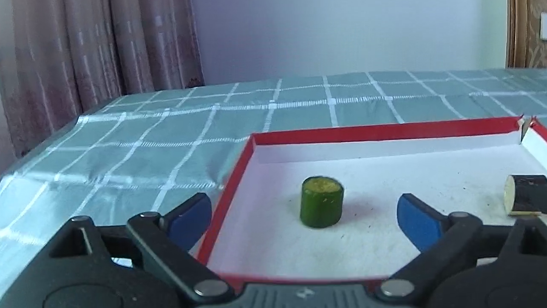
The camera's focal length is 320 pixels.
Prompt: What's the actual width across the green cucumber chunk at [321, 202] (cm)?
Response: ~3.2 centimetres.

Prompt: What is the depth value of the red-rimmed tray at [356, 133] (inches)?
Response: ~12.6 inches.

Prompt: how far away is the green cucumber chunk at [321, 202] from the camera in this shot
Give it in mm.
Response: ~223 millimetres.

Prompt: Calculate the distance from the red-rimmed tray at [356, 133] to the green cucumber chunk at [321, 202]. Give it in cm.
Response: ~11.5 centimetres.

